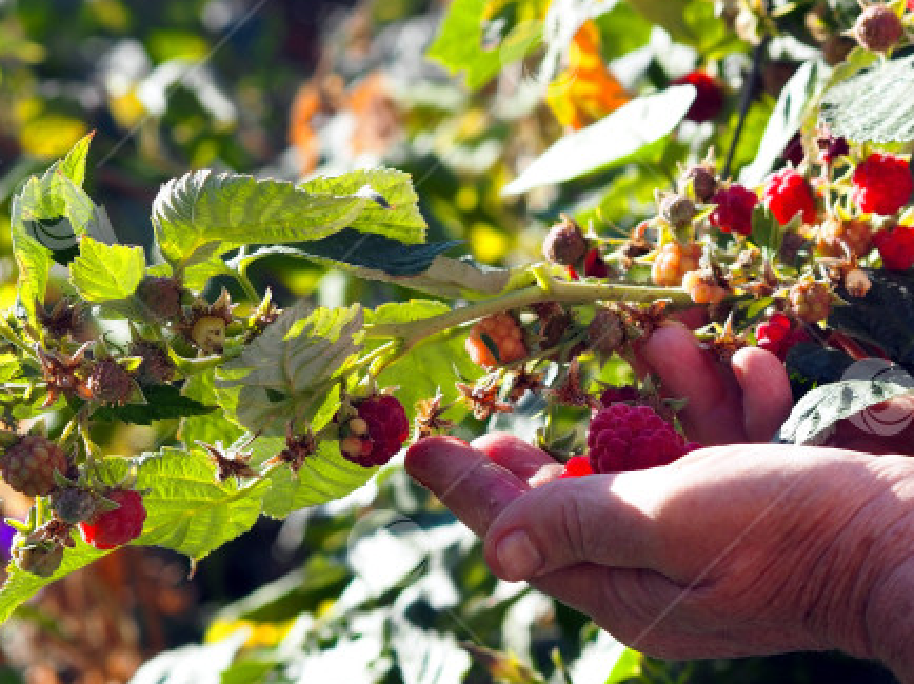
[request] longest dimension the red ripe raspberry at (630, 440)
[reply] The longest visible dimension of the red ripe raspberry at (630, 440) is 2.2 cm.
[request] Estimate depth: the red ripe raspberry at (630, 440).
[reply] In camera coordinates, the red ripe raspberry at (630, 440) has a depth of 51.8 cm.
